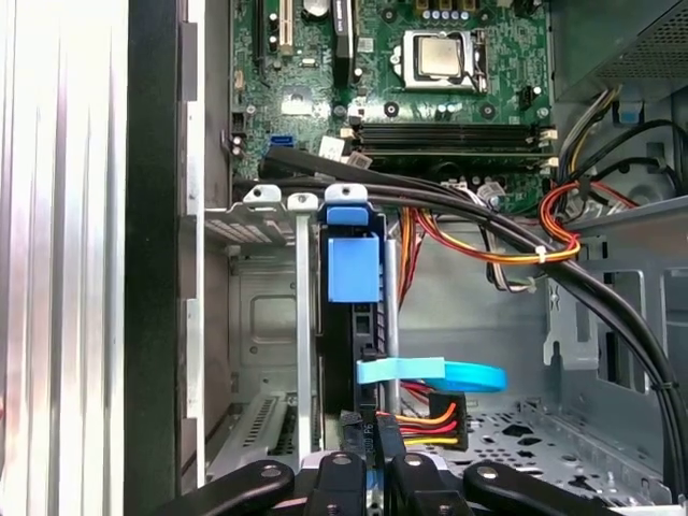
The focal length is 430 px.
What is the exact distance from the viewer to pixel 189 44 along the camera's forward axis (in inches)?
6.45

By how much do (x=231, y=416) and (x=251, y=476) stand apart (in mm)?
212

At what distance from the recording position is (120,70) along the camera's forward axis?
0.330 metres

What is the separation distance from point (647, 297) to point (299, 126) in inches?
9.84

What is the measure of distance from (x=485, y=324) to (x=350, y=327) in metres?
0.192

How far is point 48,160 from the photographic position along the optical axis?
324 millimetres

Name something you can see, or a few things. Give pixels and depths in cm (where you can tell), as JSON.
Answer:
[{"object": "blue data cable", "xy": [441, 375]}, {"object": "disk", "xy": [353, 312], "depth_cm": 17.8}]

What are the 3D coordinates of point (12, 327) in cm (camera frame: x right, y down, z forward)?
(-25.0, 4.8, 31.6)

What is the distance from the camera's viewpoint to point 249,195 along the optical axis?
171 millimetres

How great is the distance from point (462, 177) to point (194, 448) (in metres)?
0.240

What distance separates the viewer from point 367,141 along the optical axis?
1.006ft

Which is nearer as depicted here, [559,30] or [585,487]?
[585,487]

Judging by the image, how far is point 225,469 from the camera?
184 millimetres

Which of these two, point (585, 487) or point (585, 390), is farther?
point (585, 390)

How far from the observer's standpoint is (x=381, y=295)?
0.185 m

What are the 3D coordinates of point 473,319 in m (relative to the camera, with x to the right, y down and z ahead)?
(0.101, 0.044, 0.334)

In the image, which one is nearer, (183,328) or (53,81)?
(183,328)

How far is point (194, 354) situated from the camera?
15.9 cm
